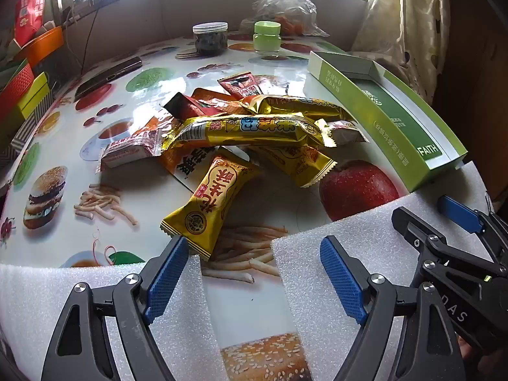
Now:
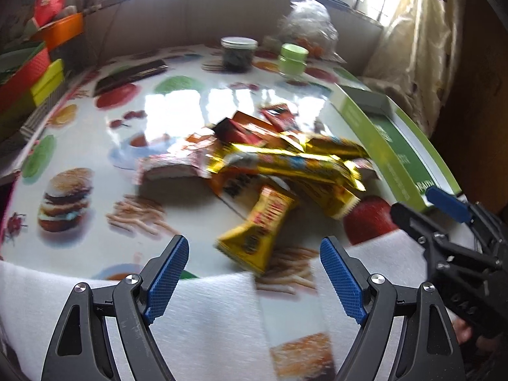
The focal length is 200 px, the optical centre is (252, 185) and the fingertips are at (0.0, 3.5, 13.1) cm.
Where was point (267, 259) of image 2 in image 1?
[213, 239]
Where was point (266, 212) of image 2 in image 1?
[211, 183]
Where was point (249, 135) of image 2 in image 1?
[205, 108]
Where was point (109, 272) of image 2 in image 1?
[73, 260]
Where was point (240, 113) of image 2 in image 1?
[200, 89]
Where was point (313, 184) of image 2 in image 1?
[274, 148]
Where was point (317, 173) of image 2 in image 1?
[274, 133]
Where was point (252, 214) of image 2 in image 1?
[198, 187]
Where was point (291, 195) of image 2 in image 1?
[250, 164]
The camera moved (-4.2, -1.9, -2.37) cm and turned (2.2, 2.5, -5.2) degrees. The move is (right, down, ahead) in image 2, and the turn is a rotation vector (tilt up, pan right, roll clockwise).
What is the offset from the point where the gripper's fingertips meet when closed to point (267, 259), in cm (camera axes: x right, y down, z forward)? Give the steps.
Match in image 1: (213, 239)
Lens distortion: small
Corrected for the turn = (213, 239) rotated by (-2.2, -2.5, 5.2) degrees = (198, 244)
Disparity in x = 198 - 267 = -69 px
Pixels from centre = 198 - 252 = -54 px
Depth = (focal length × move right - pixels from centre × move ahead) / disparity = (200 × (-4.2) - (-54) × (-2.37)) / (-69) = (-840 - 127.98) / (-69) = -967.98 / (-69) = 14.0 cm
Right of the camera ≈ 1.1 cm
Down from the camera ≈ 5.5 cm
Offset = (right, down, depth) - fingertips = (1.1, 5.5, 14.0) - (0.0, 3.5, 13.1) = (1.1, 2.0, 0.9) cm
Would the fingertips close on that exact spot? no
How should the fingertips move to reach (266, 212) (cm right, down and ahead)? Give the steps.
Match in image 1: (211, 183)
Lens distortion: small
Corrected for the turn = (211, 183) rotated by (-2.2, -2.5, 5.2) degrees = (202, 187)
Disparity in x = 202 - 266 = -64 px
Pixels from centre = 202 - 252 = -50 px
Depth = (focal length × move right - pixels from centre × move ahead) / disparity = (200 × (-4.2) - (-50) × (-2.37)) / (-64) = (-840 - 118.5) / (-64) = -958.5 / (-64) = 15.0 cm
Right of the camera = (x - centre x) × depth / focal length = (266 - 252) × 15.0 / 200 = 1.1 cm
Down from the camera = (y - centre y) × depth / focal length = (212 - 185) × 15.0 / 200 = 2.0 cm
Offset = (right, down, depth) - fingertips = (1.1, 2.0, 15.0) - (0.0, 3.5, 13.1) = (1.1, -1.5, 1.9) cm
Would the fingertips close on that exact spot? no
